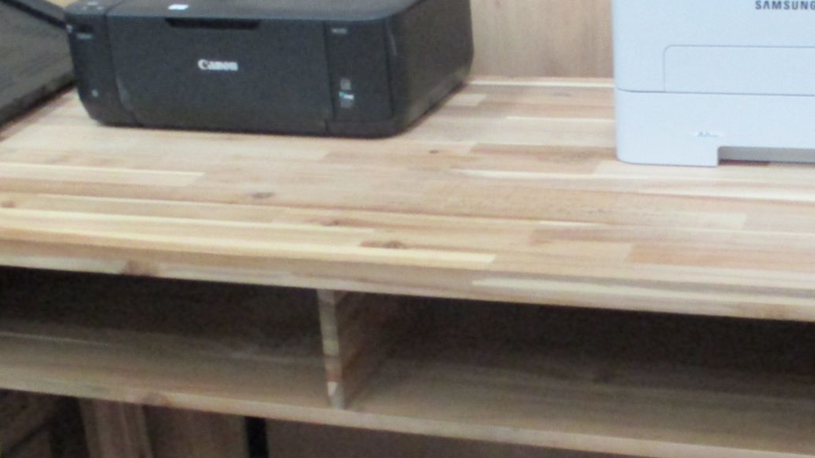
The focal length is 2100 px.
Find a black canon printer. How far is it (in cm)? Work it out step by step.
Position in the image: (275, 44)
Endpoints: (74, 54), (471, 33)
Size in pixels = √((471 − 74)² + (54 − 33)²) = 398 px
Physical size ≈ 44.5 cm
Depth = focal length × physical size / size in pixels = 2100 × 44.5 / 398 = 234.8 cm
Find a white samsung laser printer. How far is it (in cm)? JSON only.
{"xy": [798, 43], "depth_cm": 209.8}
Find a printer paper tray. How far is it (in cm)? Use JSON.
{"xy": [790, 72], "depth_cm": 211.5}
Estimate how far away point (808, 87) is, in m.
2.11
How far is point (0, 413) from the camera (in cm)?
281.4
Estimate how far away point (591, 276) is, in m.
1.96
